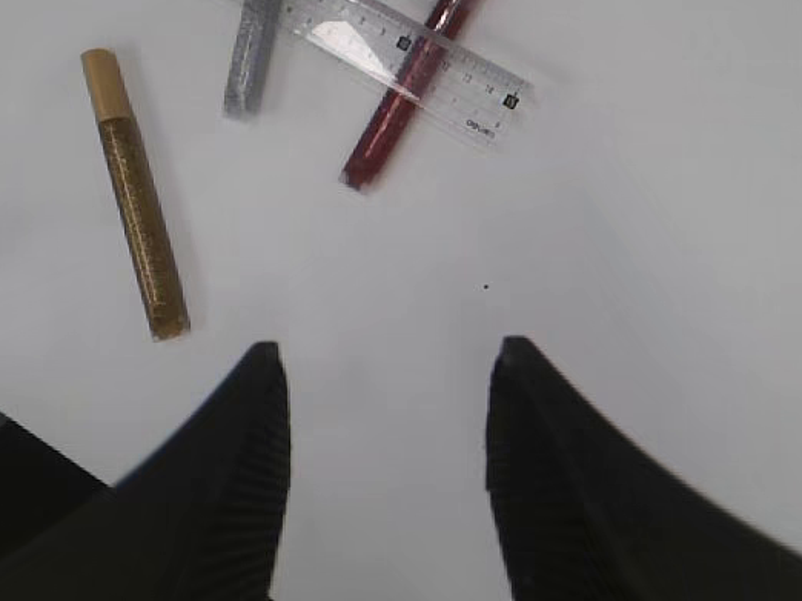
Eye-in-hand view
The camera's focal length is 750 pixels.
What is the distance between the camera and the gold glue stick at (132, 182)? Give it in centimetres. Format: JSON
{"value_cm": 32.6}
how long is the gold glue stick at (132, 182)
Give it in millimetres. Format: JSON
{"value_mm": 129}
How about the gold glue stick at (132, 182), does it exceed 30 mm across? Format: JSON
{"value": false}
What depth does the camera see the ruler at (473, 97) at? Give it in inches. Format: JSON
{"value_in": 12.0}
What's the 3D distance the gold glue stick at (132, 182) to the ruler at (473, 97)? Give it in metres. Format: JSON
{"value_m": 0.150}
